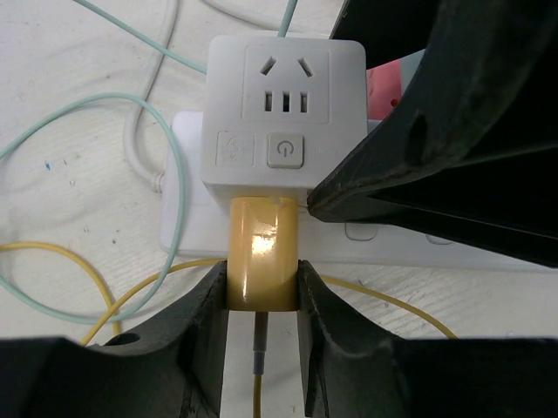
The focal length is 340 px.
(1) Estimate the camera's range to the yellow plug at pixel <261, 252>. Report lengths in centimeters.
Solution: Around 12.5 centimeters.
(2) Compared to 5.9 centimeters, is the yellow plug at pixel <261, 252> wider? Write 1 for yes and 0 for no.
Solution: 0
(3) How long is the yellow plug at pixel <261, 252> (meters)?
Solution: It measures roughly 0.041 meters.
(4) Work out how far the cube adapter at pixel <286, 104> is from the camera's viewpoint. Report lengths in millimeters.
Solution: The camera is 125 millimeters from the cube adapter at pixel <286, 104>.
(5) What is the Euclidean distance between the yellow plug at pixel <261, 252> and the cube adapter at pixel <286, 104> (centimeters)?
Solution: Around 5.5 centimeters, point to point.
